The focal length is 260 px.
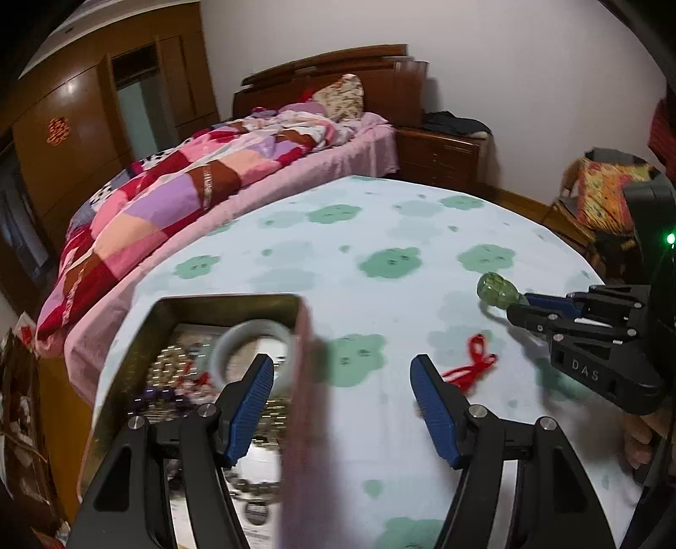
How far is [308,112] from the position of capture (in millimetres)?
1222

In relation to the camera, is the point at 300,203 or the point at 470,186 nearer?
the point at 300,203

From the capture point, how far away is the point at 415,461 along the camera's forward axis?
13.2cm

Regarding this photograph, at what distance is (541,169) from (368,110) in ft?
4.022

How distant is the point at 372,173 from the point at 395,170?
0.820 feet

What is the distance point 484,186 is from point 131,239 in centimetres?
192.2

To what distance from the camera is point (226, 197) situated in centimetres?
81.4

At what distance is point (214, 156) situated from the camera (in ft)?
2.963

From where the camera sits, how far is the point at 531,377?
6.05 inches

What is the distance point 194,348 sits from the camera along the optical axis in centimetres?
20.6

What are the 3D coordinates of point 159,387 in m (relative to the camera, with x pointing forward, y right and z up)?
(0.158, -0.144, -0.076)

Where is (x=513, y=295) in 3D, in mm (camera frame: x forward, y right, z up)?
(178, 140, -4)

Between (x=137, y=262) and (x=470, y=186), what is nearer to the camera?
(x=137, y=262)

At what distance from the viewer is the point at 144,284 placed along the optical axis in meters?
0.289

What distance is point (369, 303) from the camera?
0.230 m

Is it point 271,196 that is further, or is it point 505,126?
point 505,126

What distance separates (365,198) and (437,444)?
1.098ft
